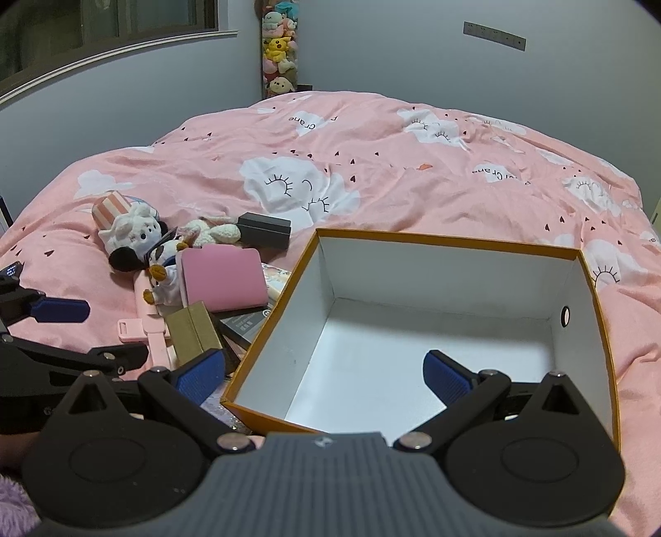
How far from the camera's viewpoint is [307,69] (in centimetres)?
197.0

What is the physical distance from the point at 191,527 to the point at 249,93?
8.055ft

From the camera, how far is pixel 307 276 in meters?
0.339

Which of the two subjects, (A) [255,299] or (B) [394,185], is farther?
(B) [394,185]

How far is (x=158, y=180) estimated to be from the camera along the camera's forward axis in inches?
20.06

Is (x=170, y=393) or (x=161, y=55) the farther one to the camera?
(x=161, y=55)

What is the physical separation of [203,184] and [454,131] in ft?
2.452

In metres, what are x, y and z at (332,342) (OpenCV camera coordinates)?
(0.010, 0.078, 0.377)

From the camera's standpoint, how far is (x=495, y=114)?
65.64 inches

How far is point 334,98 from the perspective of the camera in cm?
88.9

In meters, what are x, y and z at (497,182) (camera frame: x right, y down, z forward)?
(0.405, -0.226, 0.623)

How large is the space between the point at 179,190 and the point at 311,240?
328mm

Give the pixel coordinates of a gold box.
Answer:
[194,331]

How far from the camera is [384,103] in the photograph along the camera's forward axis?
0.827m

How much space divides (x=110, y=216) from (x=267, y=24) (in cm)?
217.8

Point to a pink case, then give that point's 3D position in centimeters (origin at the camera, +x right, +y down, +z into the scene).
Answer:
(223, 281), at (-11.1, 0.3, 33.1)

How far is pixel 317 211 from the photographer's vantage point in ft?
1.726

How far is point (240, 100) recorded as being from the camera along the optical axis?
1.924 meters

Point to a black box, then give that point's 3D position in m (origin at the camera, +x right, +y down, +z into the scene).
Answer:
(265, 231), at (-0.081, -0.064, 0.417)

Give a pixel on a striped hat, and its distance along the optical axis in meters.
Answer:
(111, 209), 0.324 meters
